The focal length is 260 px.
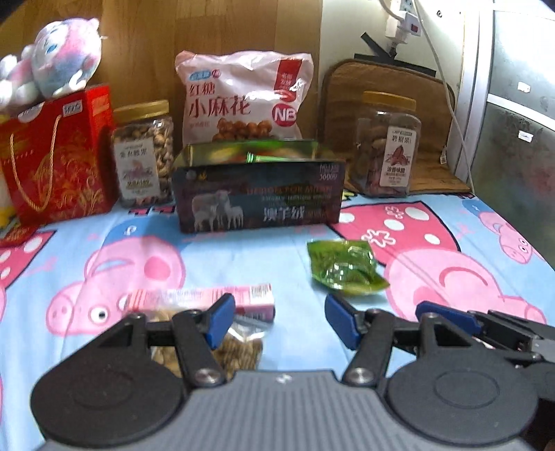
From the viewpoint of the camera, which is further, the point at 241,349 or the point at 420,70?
the point at 420,70

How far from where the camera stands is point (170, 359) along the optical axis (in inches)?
5.89

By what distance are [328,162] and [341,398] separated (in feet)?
0.886

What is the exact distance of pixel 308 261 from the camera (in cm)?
27.1

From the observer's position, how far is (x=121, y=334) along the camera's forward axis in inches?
3.06

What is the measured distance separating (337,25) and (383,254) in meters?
0.444

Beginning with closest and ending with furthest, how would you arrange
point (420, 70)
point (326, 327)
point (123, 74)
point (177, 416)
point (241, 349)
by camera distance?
point (177, 416) < point (241, 349) < point (326, 327) < point (123, 74) < point (420, 70)

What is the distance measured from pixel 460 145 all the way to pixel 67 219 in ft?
2.921

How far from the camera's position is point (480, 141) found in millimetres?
484

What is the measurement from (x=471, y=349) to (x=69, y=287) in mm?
325

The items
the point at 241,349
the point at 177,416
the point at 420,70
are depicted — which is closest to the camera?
the point at 177,416

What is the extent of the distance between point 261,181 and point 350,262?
131 mm

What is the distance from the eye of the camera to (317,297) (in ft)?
0.751

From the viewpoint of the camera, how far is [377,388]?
58 mm

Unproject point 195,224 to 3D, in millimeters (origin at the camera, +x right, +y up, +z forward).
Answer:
(-106, 17, 296)

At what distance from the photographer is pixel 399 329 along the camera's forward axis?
3.58 inches

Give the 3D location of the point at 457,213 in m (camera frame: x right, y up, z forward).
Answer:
(0.313, 0.046, 0.388)

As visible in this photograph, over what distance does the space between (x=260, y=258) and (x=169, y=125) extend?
0.257 m

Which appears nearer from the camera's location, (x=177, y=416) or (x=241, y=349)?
(x=177, y=416)

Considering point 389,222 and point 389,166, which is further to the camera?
point 389,166

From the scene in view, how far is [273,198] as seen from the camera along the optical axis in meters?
0.299

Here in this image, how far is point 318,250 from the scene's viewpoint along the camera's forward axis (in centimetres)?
27.8

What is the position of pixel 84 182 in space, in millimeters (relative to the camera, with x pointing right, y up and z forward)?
(-304, 86, 300)
